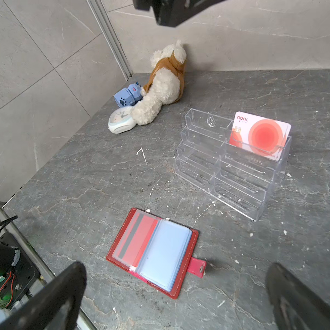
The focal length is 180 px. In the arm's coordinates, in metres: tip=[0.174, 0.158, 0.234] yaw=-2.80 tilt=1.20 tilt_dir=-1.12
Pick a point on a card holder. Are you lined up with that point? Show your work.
Card holder: at (152, 251)
Where the gripper would land, going straight down: (222, 312)
Gap right in the image ≈ -0.108 m
Gap up in the image ≈ 0.086 m
Image right, in the arm's axes = (cos(yaw), sin(yaw)) = (cos(-2.80), sin(-2.80)) = (-0.942, -0.335)
Image up, in the arm's axes = (-sin(yaw), cos(yaw)) = (0.335, -0.942)
Move = gap right × image right + gap up × image up = -0.108 × (-0.942, -0.335) + 0.086 × (0.335, -0.942) = (0.131, -0.045) m
New position = tip + move = (0.174, 0.158) + (0.131, -0.045) = (0.305, 0.113) m
Distance to move = √(0.131² + (-0.045)²) = 0.139 m
Lined up (within 0.02 m)? 0.139 ≥ 0.02, so no
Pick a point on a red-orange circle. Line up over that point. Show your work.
Red-orange circle: at (260, 135)
Where the gripper would land, going straight down: (222, 312)
Gap right in the image ≈ 0.108 m
Gap up in the image ≈ 0.207 m
Image right, in the arm's axes = (cos(yaw), sin(yaw)) = (cos(-2.80), sin(-2.80)) = (-0.942, -0.335)
Image up, in the arm's axes = (-sin(yaw), cos(yaw)) = (0.335, -0.942)
Move = gap right × image right + gap up × image up = 0.108 × (-0.942, -0.335) + 0.207 × (0.335, -0.942) = (-0.032, -0.231) m
New position = tip + move = (0.174, 0.158) + (-0.032, -0.231) = (0.142, -0.073) m
Distance to move = √((-0.032)² + (-0.231)²) = 0.233 m
Lined up before moving (within 0.02 m)? 0.233 ≥ 0.02, so no
